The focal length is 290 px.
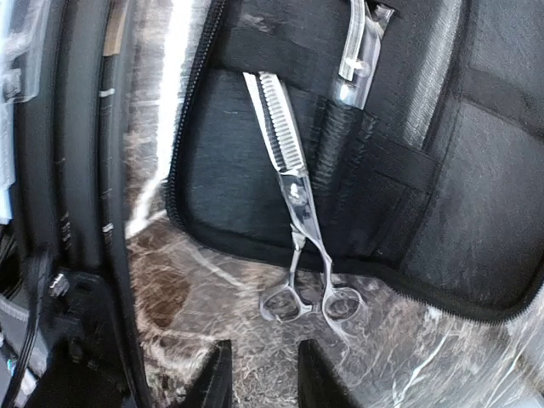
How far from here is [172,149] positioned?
0.384 feet

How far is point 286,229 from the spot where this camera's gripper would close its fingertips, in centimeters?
5.9

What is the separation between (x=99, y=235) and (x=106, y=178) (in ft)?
0.108

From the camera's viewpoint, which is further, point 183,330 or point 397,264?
point 183,330

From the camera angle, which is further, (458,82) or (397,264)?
(397,264)

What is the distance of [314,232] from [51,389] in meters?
0.185

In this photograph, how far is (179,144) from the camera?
0.117 m

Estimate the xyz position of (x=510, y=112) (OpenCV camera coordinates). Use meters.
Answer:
(0.120, -0.045, 0.102)

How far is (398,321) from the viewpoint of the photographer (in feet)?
0.556

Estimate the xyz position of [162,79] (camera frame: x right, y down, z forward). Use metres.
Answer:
(-0.046, -0.056, 0.118)

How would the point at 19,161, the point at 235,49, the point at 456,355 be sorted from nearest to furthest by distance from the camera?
the point at 235,49
the point at 19,161
the point at 456,355

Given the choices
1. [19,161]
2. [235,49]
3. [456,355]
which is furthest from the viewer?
[456,355]

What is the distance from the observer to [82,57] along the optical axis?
4.36 inches

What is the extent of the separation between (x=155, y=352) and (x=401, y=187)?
0.182 meters

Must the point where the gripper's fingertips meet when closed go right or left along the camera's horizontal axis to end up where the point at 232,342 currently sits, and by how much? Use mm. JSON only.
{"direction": "left", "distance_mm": 20}

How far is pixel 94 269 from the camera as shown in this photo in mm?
149

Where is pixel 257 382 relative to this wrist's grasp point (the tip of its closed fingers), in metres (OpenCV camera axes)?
(-0.005, 0.077, 0.090)

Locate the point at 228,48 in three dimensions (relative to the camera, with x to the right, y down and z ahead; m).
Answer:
(-0.014, -0.062, 0.104)

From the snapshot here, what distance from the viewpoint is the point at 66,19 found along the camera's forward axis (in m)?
0.103

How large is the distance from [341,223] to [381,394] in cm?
17.7

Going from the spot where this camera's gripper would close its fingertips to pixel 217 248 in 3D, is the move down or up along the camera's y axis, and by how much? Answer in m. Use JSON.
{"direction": "up", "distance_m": 0.032}

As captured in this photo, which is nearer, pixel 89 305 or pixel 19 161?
pixel 19 161

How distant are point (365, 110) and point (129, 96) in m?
0.107

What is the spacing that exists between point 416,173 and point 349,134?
39mm

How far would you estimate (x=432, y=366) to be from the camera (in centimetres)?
19.1

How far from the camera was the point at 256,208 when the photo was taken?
0.131 m

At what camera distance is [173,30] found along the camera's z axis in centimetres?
11.0
